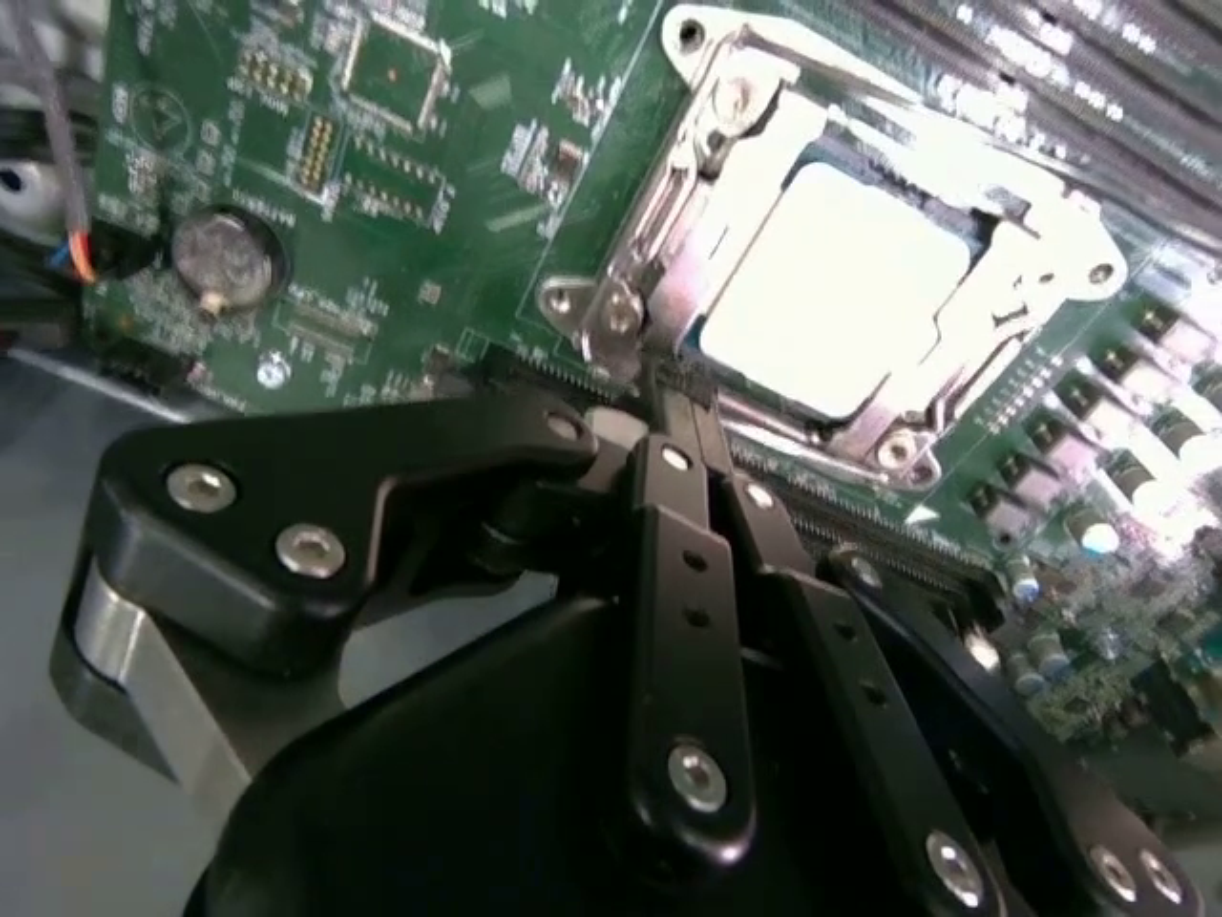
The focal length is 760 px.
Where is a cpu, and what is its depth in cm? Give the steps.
Position in the image: (831, 287)
Opposite edges: (780, 393), (899, 202)
Span in pixels = sqrt((899 - 780)**2 + (393 - 202)**2) = 225 px
Physical span ~ 4.4 cm
Distance = focal length * physical span / span in pixels = 760 * 4.4 / 225 = 14.9 cm
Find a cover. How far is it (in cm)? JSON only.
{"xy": [1041, 237], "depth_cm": 14.4}
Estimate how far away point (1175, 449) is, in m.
0.17
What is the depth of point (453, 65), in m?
0.14
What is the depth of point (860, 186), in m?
0.14
